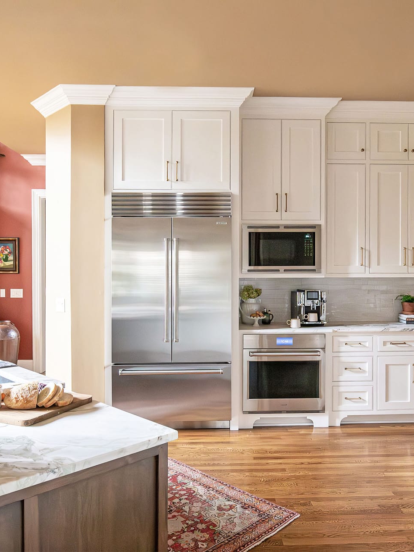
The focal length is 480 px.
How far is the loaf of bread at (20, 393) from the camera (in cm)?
170.8
